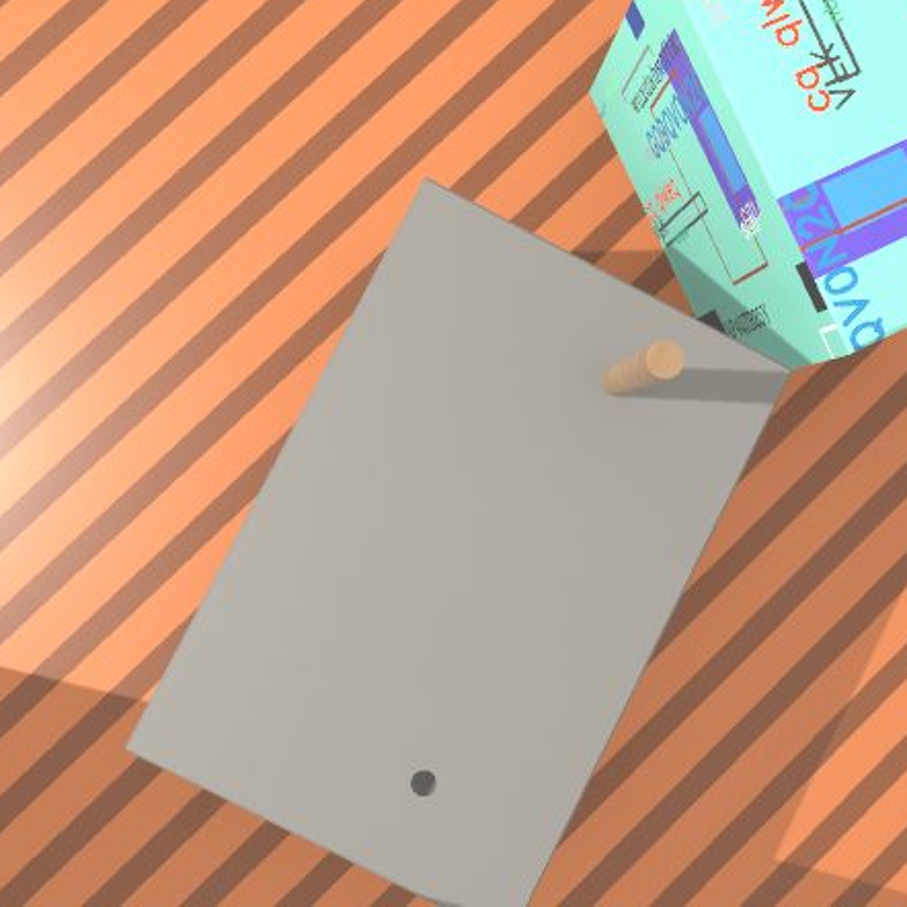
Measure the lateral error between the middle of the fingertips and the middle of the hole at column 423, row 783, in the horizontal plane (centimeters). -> 3.0 centimeters
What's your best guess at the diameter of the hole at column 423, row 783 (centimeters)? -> 0.4 centimeters
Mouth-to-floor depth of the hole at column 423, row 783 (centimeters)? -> 0.6 centimeters
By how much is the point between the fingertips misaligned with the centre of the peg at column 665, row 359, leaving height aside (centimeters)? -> 4.4 centimeters
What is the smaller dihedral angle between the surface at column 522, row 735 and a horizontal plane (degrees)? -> 0°
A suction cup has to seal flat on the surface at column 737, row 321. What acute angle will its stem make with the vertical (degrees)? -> 90°
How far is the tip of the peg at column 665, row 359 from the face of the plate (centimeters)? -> 4.1 centimeters
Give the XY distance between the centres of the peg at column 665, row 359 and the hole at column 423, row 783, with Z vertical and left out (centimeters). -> 7.4 centimeters
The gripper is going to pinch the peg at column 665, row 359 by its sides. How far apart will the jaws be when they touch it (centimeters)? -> 0.5 centimeters
